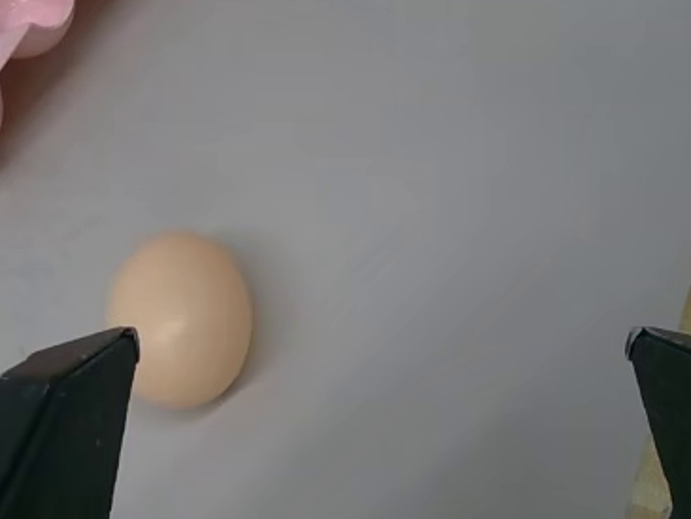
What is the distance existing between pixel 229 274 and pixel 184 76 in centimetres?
8.5

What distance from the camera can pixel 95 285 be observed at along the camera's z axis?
21.3 cm

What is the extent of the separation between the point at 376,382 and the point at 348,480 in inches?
1.06

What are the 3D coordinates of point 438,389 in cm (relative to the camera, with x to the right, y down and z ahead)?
(2.4, 3.4, 19.4)

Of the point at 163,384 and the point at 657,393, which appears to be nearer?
the point at 657,393

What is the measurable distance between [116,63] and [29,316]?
0.091m

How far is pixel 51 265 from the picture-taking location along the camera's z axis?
0.712 ft

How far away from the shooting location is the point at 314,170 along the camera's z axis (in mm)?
226

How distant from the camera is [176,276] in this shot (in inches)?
7.15

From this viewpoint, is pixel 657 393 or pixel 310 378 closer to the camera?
pixel 657 393

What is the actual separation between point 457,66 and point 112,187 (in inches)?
4.48

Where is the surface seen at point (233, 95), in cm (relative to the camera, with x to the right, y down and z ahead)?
(-3.6, -5.2, 23.9)

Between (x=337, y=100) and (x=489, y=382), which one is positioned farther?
(x=337, y=100)

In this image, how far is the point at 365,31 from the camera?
0.811ft

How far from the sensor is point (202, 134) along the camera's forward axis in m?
0.233

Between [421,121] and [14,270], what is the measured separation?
130 millimetres

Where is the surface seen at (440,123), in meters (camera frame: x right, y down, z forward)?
(0.029, -0.041, 0.231)

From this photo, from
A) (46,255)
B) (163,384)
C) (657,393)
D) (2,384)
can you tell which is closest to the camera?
(2,384)

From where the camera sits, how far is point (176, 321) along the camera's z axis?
0.578 feet

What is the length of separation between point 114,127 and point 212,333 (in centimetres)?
9.2

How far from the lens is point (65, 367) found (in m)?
0.079

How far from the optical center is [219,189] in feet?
0.737

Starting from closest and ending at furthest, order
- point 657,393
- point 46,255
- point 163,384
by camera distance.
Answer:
point 657,393 < point 163,384 < point 46,255
